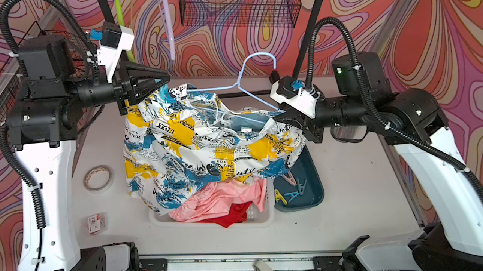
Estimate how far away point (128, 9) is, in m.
1.017
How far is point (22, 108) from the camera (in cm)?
38.3
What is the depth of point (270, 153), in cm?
69.5
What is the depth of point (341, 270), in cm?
74.1
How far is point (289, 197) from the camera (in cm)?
87.1
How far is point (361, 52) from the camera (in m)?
0.452
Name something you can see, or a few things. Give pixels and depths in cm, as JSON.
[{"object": "teal grey clothespin", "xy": [301, 187], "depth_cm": 89.0}, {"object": "red shorts", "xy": [238, 213], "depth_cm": 77.4}, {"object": "yellow clothespin", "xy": [278, 196], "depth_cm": 87.1}, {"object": "paperclip box", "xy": [97, 222], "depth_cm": 81.4}]
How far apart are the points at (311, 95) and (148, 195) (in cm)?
50.2
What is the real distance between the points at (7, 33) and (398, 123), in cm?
55.3
